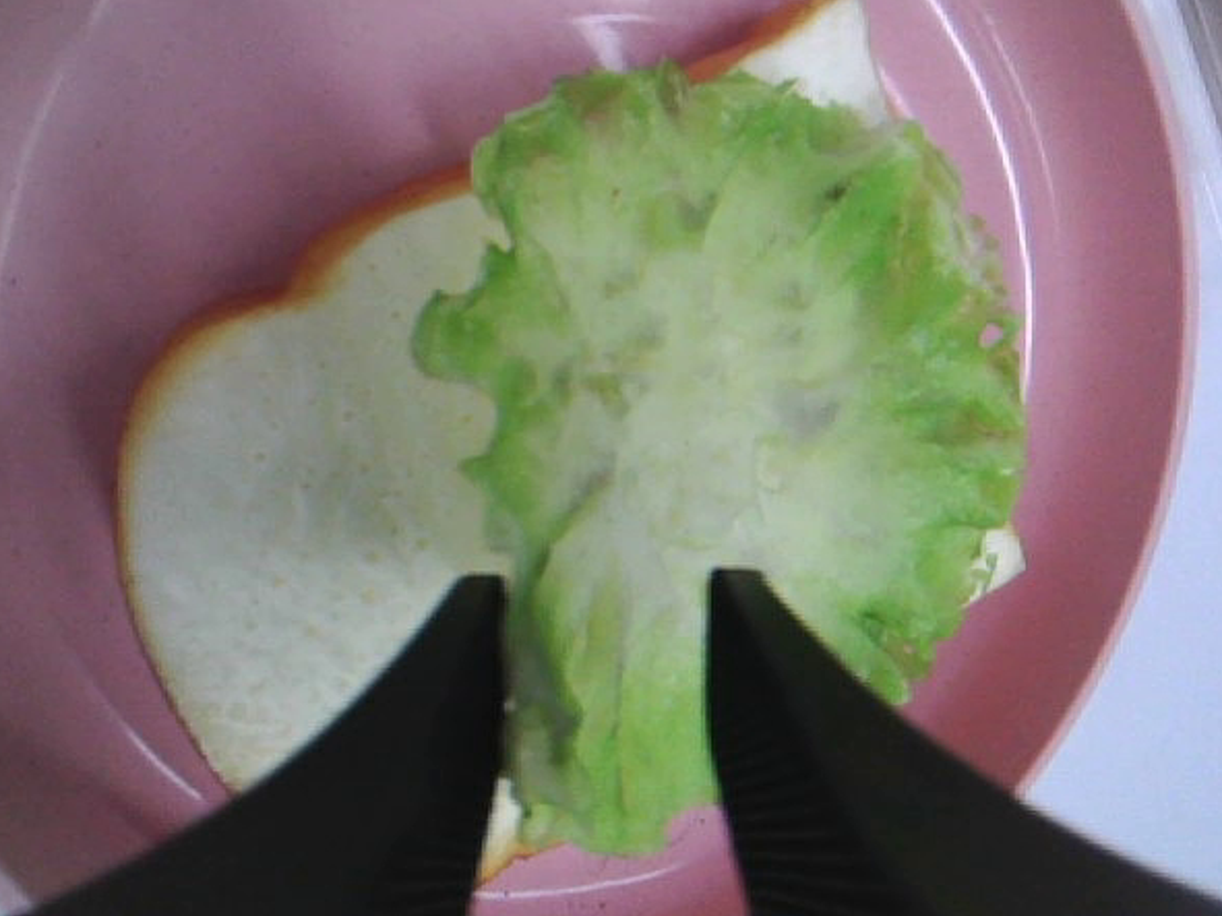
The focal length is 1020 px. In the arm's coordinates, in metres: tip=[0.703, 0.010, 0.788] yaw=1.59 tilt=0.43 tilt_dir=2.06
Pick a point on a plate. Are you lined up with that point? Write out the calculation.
Plate: pixel (180, 100)
Spot straight below the gripper: (556, 600)
Gap right in the image ≈ -0.041 m
Gap up in the image ≈ 0.064 m
Image right, in the arm's axes = (cos(yaw), sin(yaw)) = (cos(1.59), sin(1.59)) = (-0.019, 1.000)
Image up, in the arm's axes = (-sin(yaw), cos(yaw)) = (-1.000, -0.019)
Move = gap right × image right + gap up × image up = -0.041 × (-0.019, 1.000) + 0.064 × (-1.000, -0.019) = (-0.063, -0.042) m
New position = tip + move = (0.703, 0.010) + (-0.063, -0.042) = (0.640, -0.032) m
Length of the move = √((-0.063)² + (-0.042)²) = 0.076 m
Lined up (within 0.02 m)? 0.076 ≥ 0.02, so no
